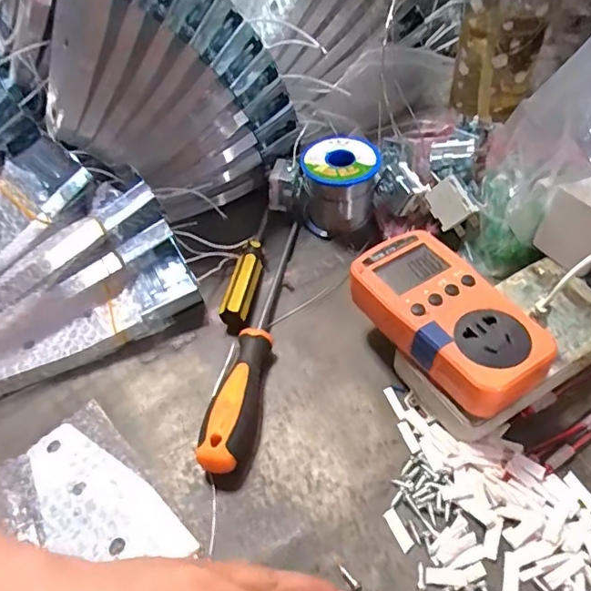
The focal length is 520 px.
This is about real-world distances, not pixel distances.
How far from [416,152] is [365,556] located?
0.328 m

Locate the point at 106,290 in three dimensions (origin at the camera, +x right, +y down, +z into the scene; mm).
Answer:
(-142, -4, 394)

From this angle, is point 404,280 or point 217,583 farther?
point 404,280

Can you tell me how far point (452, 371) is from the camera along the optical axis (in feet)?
0.980

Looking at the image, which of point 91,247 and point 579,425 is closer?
point 579,425

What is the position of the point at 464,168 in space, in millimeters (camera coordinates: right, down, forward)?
(144, -108, 444)

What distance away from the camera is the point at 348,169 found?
0.420 meters

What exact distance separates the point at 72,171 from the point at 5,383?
16.4 cm

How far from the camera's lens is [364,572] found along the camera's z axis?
0.935 ft

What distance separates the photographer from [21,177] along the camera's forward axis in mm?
403

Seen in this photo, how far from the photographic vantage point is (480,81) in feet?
1.605

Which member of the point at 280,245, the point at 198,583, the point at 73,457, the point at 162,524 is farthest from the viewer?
the point at 280,245

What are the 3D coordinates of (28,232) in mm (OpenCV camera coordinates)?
(-200, -47, 392)

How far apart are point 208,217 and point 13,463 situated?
270 mm

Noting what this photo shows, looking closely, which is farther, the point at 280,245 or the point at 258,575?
the point at 280,245

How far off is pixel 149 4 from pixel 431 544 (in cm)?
38.1

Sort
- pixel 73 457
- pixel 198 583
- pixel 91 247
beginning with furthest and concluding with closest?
pixel 91 247
pixel 73 457
pixel 198 583

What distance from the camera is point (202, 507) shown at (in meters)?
0.312

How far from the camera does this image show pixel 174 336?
0.397 meters

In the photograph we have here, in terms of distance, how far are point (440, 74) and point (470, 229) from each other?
8.66 inches

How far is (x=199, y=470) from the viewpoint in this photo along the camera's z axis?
32.7 centimetres

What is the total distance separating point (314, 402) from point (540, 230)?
0.682 ft

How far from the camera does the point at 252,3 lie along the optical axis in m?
0.457
